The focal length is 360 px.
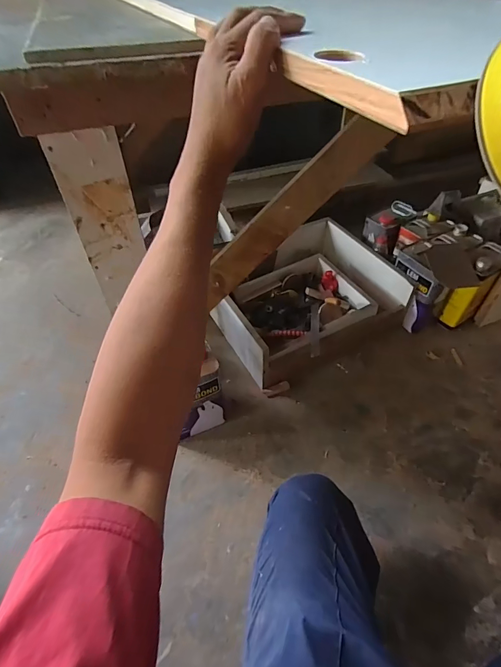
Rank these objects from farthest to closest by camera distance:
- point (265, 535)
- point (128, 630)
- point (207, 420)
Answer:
point (207, 420)
point (265, 535)
point (128, 630)

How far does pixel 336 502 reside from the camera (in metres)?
0.617

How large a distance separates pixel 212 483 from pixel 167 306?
0.716 metres

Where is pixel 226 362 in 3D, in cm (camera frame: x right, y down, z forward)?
(-7.2, 8.6, 108.4)

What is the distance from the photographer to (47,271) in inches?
59.51

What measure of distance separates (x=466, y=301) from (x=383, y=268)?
10.55 inches

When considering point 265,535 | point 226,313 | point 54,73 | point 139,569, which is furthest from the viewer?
point 226,313

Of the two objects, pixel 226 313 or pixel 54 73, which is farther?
pixel 226 313

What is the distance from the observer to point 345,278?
1.176 m

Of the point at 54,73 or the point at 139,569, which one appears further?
the point at 54,73

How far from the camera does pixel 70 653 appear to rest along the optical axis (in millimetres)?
170

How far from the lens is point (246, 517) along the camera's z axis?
0.828m

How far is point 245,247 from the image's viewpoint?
0.720 m

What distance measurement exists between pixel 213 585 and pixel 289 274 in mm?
916

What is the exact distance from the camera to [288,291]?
121.9 cm

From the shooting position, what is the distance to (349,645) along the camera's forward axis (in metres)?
0.456

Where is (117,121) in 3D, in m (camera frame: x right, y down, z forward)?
(-0.183, -0.292, 0.501)

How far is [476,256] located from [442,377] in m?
0.358

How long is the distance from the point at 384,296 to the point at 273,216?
0.616m

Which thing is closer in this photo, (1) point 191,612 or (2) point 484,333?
(1) point 191,612

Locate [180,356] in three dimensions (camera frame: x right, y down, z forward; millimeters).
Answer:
(-53, 17, 277)

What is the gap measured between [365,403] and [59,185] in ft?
2.919

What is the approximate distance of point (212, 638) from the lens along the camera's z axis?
691 mm
